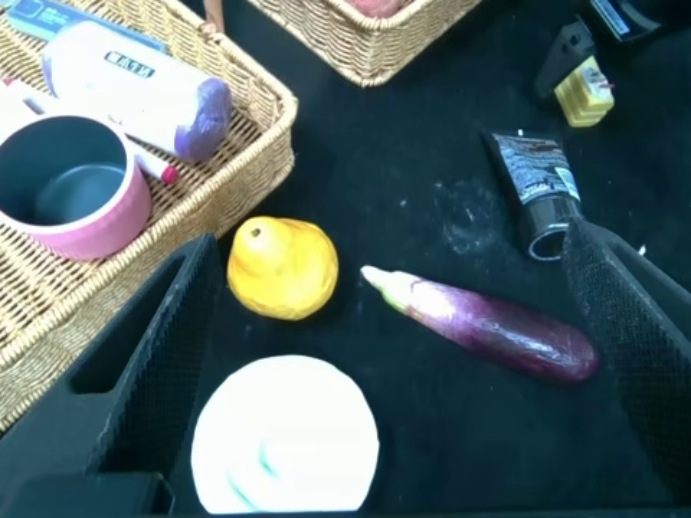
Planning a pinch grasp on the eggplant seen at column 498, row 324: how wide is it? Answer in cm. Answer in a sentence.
Width-wise, the eggplant seen at column 498, row 324 comes in at 3.7 cm.
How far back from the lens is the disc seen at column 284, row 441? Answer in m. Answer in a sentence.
In this image, the depth of the disc seen at column 284, row 441 is roughly 0.280 m.
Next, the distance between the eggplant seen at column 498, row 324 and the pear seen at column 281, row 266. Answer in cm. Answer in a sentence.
The estimated distance from the pear seen at column 281, row 266 to the eggplant seen at column 498, row 324 is 15.0 cm.
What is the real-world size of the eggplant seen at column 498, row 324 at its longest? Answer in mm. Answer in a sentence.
A ruler laid along the eggplant seen at column 498, row 324 would read about 169 mm.
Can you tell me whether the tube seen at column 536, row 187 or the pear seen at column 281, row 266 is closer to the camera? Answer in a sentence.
When the tube seen at column 536, row 187 and the pear seen at column 281, row 266 are compared by distance to the camera, the closer is the pear.
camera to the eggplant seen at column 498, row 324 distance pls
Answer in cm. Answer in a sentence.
Looking through the camera, the eggplant seen at column 498, row 324 is about 31.2 cm away.
